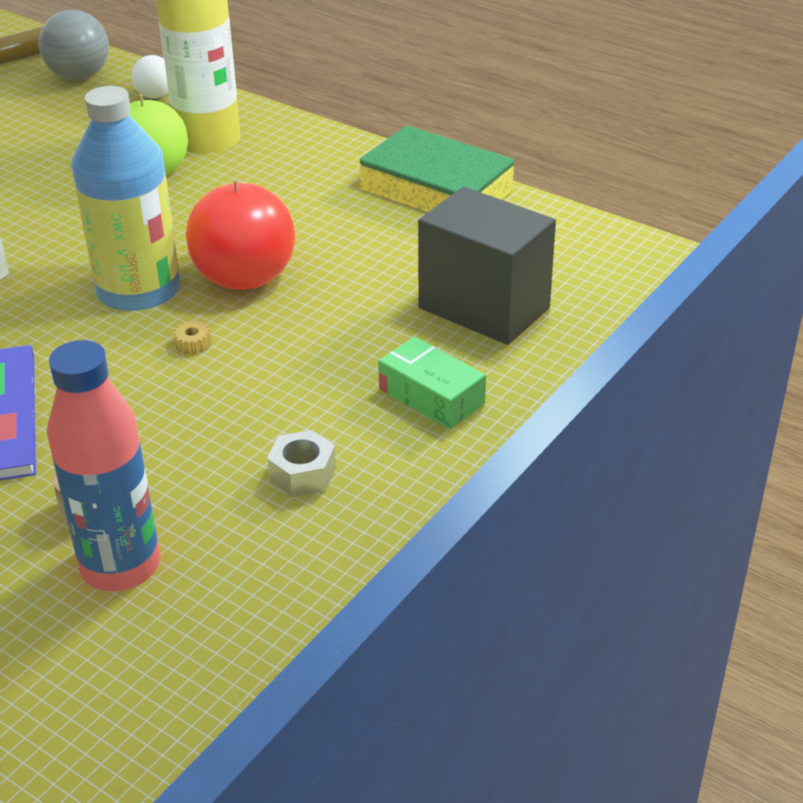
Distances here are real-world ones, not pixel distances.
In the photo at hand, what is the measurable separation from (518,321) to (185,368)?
0.799 ft

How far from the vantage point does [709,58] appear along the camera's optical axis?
3197 millimetres

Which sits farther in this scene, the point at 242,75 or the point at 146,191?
the point at 242,75

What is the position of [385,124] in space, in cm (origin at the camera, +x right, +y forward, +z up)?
(-3.4, 296.2, 60.7)

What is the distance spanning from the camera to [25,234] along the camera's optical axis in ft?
3.656

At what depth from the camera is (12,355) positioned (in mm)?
971

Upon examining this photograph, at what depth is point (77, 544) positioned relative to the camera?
31.17 inches

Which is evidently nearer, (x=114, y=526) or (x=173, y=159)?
(x=114, y=526)

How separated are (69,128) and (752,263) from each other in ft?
2.177

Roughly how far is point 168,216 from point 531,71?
2.291m

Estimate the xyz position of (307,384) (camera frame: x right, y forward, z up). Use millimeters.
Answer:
(-66, 957, 12)

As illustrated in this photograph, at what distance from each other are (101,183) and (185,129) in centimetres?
22.5

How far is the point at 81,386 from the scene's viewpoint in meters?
0.720

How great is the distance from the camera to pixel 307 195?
1.157 meters

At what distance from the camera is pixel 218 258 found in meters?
1.003

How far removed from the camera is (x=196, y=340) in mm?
980

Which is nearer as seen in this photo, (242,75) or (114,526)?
(114,526)
